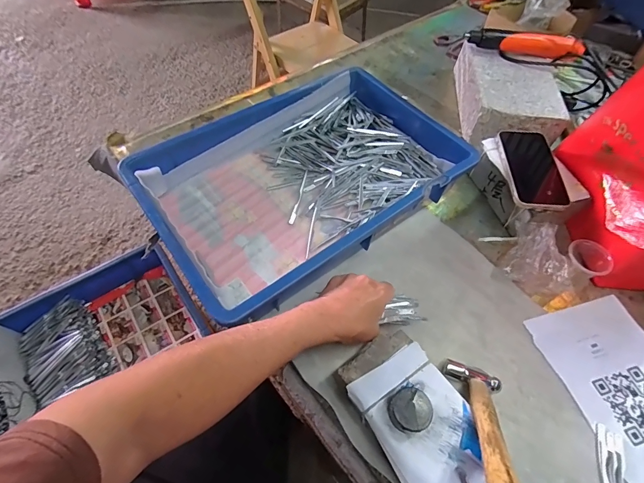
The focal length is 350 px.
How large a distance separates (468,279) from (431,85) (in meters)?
0.432

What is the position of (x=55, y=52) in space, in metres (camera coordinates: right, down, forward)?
(-1.093, -0.774, 1.436)

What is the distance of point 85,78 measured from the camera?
139.9cm

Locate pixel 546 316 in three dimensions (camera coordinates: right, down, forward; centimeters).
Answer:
(28.6, 9.5, 44.7)

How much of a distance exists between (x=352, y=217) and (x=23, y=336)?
2.023 ft

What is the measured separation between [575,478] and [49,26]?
2118mm

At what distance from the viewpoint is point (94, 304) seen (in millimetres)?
688

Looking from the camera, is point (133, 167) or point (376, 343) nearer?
point (376, 343)

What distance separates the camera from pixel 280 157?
0.562 metres

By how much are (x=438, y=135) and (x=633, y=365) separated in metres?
0.388

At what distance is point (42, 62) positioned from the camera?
1.391 m

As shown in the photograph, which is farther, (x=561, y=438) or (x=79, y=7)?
(x=79, y=7)

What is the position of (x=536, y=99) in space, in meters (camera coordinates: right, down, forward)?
(0.347, -0.230, 0.567)

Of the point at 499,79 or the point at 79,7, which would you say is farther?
the point at 79,7

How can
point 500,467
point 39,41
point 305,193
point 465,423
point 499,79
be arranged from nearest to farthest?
point 500,467, point 465,423, point 305,193, point 499,79, point 39,41

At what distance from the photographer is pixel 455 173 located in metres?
0.483

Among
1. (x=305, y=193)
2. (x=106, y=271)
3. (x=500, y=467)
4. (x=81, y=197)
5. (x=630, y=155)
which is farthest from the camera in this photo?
(x=81, y=197)

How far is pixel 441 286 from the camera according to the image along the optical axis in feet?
1.538

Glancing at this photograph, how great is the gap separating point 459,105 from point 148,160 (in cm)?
55.1

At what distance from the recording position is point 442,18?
83.6 cm

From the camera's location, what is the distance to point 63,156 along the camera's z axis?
123.0cm

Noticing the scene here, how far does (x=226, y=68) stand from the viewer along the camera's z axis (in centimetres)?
149.3

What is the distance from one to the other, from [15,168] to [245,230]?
1.133 m
